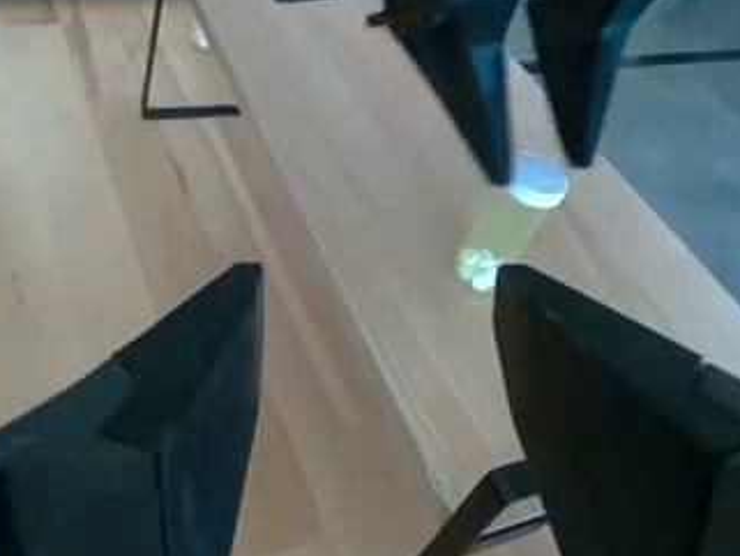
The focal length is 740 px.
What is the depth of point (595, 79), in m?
0.287
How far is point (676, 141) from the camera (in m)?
2.506
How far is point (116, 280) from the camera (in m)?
0.462
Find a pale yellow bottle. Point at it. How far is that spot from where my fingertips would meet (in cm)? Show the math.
Where the fingertips would meet: pixel (376, 306), depth ≈ 10.9 cm
Pale yellow bottle: pixel (515, 208), depth ≈ 29.5 cm
Ahead = object depth - fingertip depth = 29.5 - 10.9 = 18.6 cm
Right of the fingertips ≈ 7.3 cm
Down from the fingertips ≈ -0.7 cm
Distance = sqrt(ahead^2 + right^2 + down^2) = sqrt(18.6^2 + 7.3^2 + (-0.7)^2) = 20.0 cm
